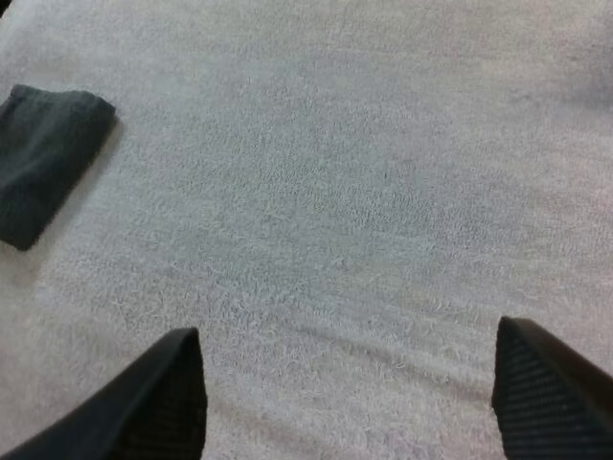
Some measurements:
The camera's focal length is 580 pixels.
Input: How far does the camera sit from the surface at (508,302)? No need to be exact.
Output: Estimated at 37 cm.
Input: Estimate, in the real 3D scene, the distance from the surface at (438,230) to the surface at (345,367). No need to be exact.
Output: 11 cm or so.
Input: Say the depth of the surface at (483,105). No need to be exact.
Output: The surface at (483,105) sits about 44 cm away.
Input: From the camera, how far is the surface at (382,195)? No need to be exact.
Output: That's 43 cm.
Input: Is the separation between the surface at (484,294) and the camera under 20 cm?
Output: no
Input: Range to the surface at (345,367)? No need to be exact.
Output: Roughly 39 cm from the viewpoint.
